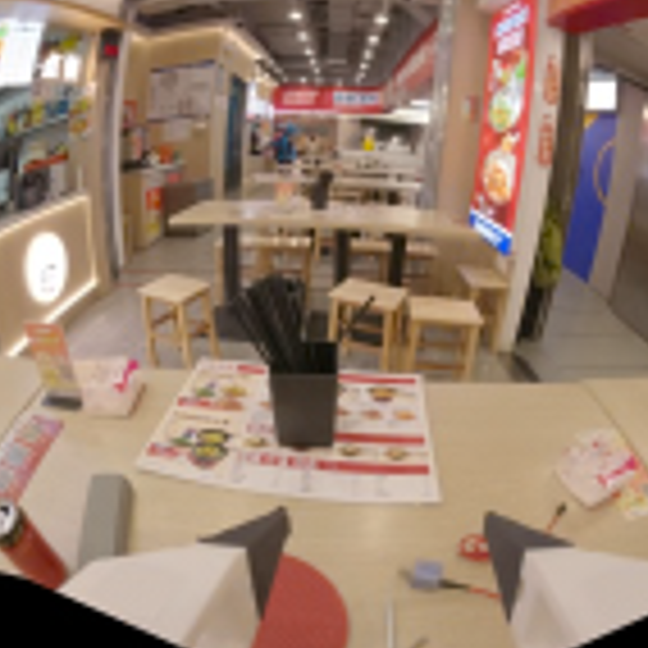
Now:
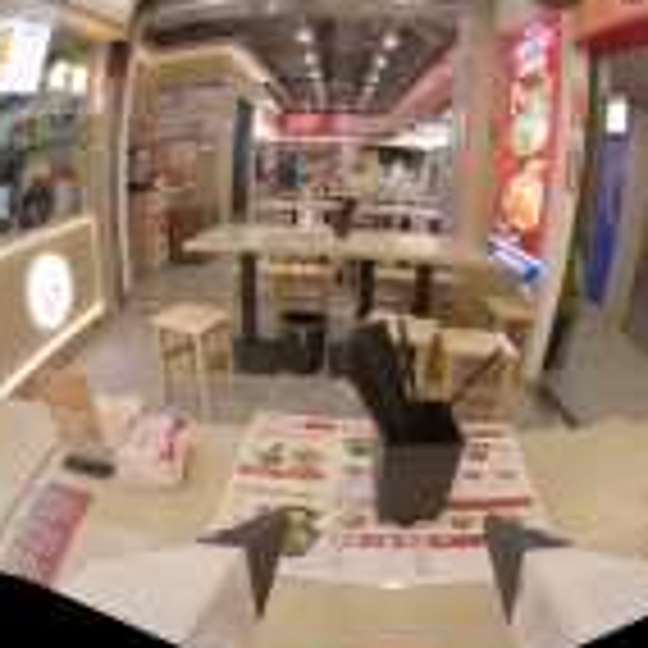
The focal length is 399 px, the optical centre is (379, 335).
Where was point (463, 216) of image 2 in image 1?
[443, 189]
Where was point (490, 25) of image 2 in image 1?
[472, 3]
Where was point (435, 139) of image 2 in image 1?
[424, 113]
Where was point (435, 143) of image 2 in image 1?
[425, 118]
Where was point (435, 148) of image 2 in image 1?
[425, 122]
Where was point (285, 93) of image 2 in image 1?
[280, 70]
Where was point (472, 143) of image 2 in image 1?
[453, 118]
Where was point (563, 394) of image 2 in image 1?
[537, 364]
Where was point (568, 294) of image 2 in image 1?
[543, 266]
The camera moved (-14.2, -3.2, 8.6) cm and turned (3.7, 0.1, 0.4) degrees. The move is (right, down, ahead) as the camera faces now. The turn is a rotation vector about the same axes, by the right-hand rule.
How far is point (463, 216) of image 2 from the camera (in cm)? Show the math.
Match in image 1: (443, 189)
Lens distortion: too large to triangulate
Depth by eye ≈ 269.7 cm
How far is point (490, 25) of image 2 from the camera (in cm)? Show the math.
Match in image 1: (472, 3)
Lens distortion: too large to triangulate
Depth by eye ≈ 210.4 cm
